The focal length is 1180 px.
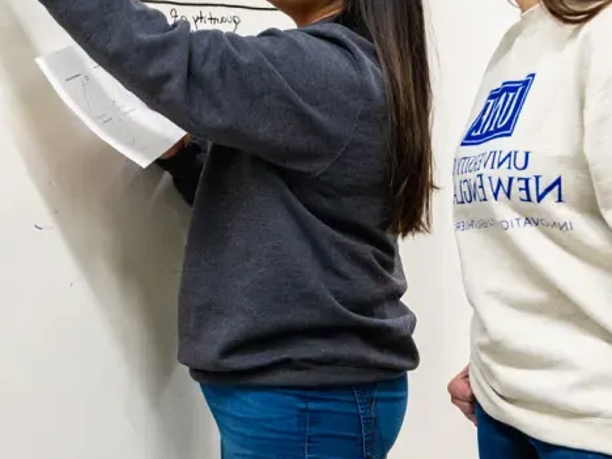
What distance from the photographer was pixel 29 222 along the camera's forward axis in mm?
1560

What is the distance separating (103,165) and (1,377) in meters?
0.32

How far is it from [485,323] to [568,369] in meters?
0.11

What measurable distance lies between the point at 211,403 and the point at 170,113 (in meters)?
0.43

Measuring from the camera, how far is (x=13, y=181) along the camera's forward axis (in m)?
1.54

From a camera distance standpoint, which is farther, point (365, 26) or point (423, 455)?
point (423, 455)

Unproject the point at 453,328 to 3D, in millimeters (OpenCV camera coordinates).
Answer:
(278, 187, 2263)

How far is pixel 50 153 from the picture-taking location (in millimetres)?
1577

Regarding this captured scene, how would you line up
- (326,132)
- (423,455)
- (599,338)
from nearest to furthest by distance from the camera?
1. (599,338)
2. (326,132)
3. (423,455)

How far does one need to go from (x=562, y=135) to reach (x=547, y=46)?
0.11m

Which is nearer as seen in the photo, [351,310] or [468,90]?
[351,310]

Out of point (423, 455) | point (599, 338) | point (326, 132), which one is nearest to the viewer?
point (599, 338)

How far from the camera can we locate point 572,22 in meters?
1.20

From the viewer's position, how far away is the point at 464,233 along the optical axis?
132 cm

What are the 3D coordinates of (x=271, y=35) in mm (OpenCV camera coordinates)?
(-42, -236, 1433)

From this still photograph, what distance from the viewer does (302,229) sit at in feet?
4.86

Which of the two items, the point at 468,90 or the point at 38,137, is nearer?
the point at 38,137

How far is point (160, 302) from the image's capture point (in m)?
1.74

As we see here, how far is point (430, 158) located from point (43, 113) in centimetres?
52

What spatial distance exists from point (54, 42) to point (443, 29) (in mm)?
892

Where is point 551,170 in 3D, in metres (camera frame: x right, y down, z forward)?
(0.25, -0.06, 1.19)

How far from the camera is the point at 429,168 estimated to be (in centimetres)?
155

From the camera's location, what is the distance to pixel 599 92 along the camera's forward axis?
1149mm
